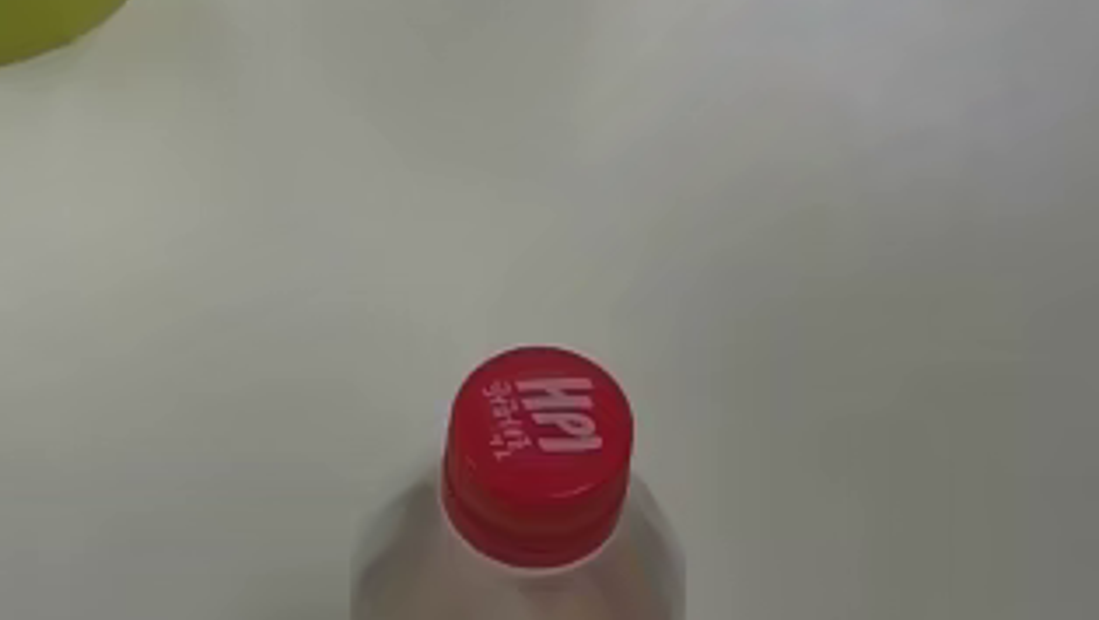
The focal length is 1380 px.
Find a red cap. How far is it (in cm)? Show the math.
Position in the image: (526, 453)
Opposite edges: (524, 566), (551, 347)
Apparent size = √((551 - 524)² + (566 - 347)²) = 221 px
Real size ≈ 3.7 cm
Depth = focal length × real size / apparent size = 1380 × 3.7 / 221 = 23.1 cm
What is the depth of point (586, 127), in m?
0.539
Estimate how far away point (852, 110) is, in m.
0.549
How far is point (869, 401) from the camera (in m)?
0.478
